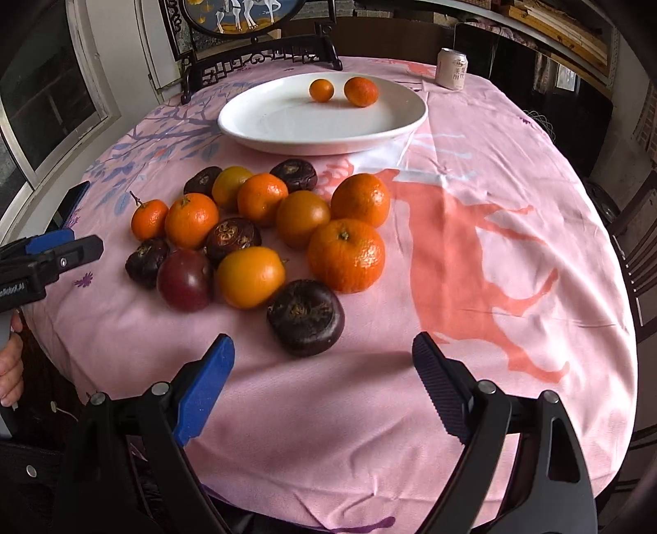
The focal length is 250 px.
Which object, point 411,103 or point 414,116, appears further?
point 411,103

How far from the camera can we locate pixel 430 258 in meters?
0.159

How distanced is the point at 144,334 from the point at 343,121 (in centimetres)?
29.1

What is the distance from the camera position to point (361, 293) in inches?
5.91

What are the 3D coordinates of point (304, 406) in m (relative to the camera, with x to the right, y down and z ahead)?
(-0.010, 0.067, 0.109)

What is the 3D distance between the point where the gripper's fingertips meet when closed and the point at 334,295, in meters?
0.023

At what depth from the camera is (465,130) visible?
25.8 centimetres

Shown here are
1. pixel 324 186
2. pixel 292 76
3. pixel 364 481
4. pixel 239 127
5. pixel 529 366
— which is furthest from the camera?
pixel 292 76

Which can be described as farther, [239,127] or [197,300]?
[239,127]

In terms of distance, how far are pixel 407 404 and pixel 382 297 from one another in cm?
6.5

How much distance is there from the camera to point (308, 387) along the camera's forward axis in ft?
0.378

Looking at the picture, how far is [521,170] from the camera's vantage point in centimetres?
21.0

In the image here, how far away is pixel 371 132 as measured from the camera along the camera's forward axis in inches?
9.67

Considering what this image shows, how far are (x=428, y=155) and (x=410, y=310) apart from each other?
173 millimetres

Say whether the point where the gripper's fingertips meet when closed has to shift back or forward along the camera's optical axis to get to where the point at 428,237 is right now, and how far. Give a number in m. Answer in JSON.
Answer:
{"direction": "forward", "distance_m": 0.039}

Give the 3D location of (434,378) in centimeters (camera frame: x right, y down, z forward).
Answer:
(4.4, 4.4, 8.8)

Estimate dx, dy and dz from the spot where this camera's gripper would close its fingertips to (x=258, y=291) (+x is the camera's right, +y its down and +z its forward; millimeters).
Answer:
(-37, -24, 3)

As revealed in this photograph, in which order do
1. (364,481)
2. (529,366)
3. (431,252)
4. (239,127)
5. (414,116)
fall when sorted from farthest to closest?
(239,127) → (414,116) → (431,252) → (529,366) → (364,481)

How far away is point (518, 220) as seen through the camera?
0.554 ft

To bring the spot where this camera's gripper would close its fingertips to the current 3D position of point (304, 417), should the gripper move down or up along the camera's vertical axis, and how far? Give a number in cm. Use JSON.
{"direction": "down", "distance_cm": 3.5}

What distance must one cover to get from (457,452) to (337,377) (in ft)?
0.249

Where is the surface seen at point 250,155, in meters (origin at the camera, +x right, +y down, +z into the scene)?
(-0.080, -0.120, 0.241)

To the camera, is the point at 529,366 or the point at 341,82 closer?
the point at 529,366

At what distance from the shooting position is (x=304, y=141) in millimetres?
188

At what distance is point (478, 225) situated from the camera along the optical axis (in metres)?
0.170

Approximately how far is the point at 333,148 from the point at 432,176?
0.092 metres

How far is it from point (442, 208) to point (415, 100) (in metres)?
0.180
